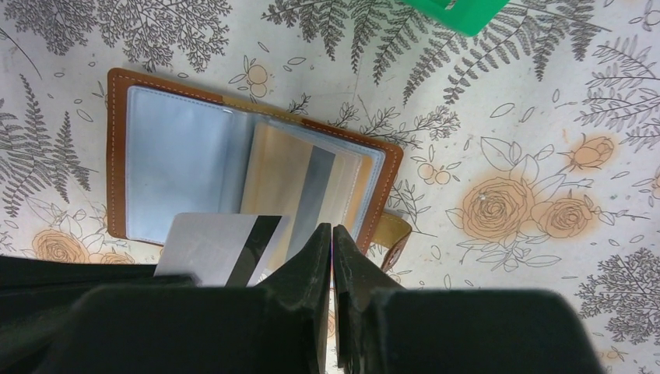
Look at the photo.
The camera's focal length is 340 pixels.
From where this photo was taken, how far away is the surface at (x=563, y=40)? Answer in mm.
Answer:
159 millimeters, roughly.
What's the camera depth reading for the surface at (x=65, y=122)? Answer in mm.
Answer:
The camera is 194 millimeters from the surface at (x=65, y=122).
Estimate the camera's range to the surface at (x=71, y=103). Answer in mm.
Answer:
It's 189 millimeters away.
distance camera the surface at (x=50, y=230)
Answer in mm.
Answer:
225 millimeters, roughly.
